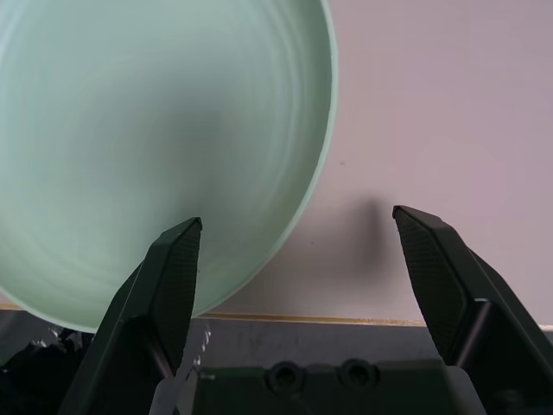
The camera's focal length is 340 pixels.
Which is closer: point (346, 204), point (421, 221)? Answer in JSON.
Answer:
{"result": "point (421, 221)"}
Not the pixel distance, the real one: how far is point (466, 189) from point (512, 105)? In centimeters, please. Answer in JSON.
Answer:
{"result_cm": 3.5}
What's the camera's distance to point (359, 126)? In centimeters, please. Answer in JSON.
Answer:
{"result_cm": 13.7}
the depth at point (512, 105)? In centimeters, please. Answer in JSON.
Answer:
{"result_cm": 12.4}
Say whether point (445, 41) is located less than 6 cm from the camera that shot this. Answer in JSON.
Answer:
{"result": false}
